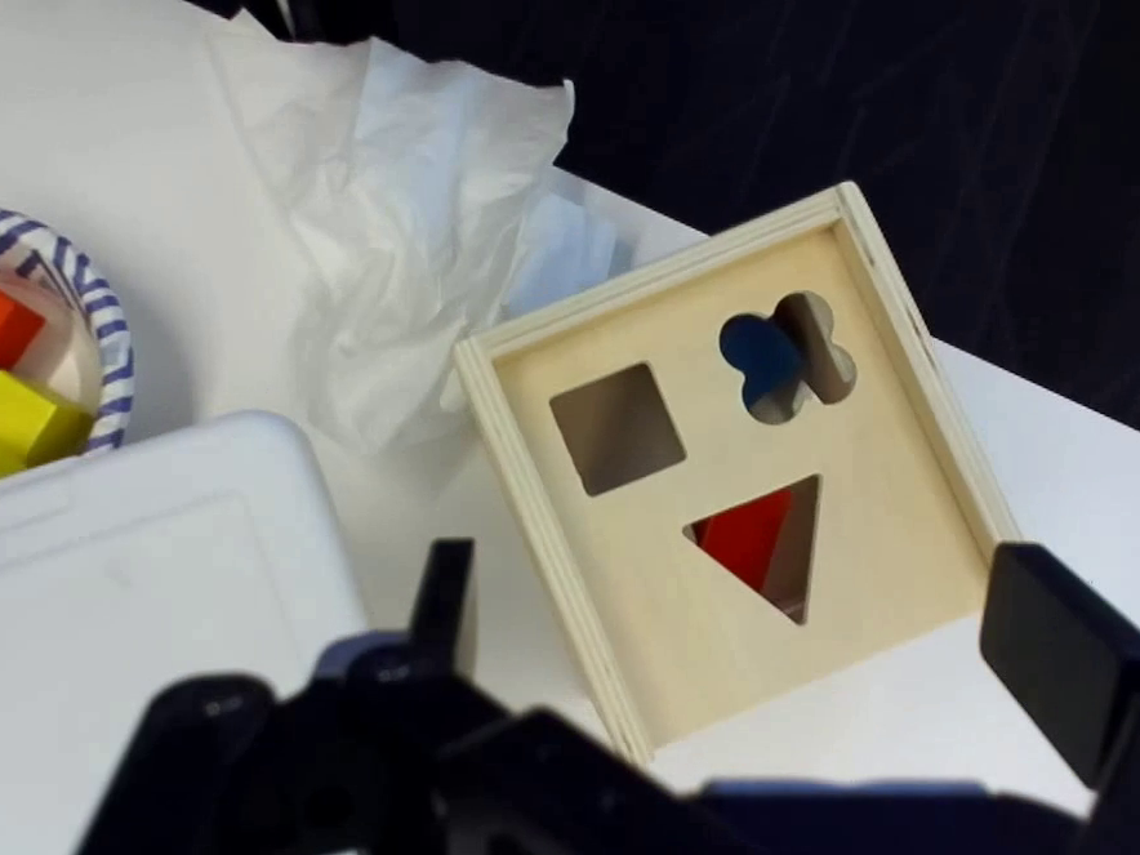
From what you can see, is the wooden box @ (877, 490) too wide to fit between fingers opened to 90 millimetres?
[A] Yes [B] No

[A]

left or right: which way does the wooden box @ (877, 490) go to reach the patterned bowl @ (107, 338)?
[A] left [B] right

[A]

Measured from the wooden box @ (877, 490), is the patterned bowl @ (107, 338) up or down in the camera frame?
[A] down [B] up

[B]

